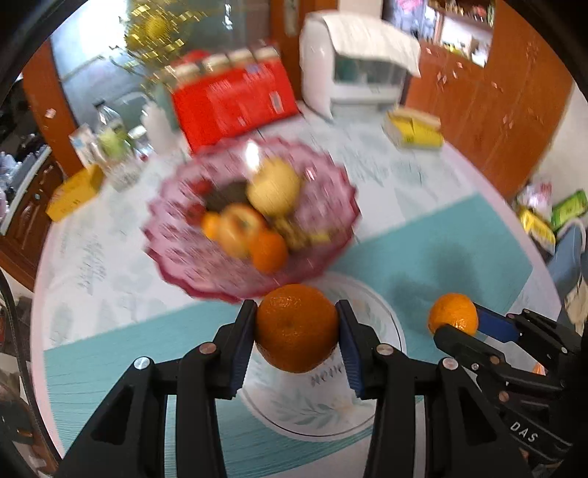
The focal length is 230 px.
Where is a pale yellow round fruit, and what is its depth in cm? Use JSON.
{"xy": [274, 188], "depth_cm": 25.1}
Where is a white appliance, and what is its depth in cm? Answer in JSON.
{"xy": [357, 79], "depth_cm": 41.0}
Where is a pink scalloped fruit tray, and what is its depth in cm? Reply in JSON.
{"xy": [323, 206], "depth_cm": 30.0}
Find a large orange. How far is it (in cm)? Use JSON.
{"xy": [296, 327], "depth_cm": 9.9}
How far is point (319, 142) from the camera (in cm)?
45.1
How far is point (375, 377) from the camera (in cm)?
6.6
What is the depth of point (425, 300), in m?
0.263
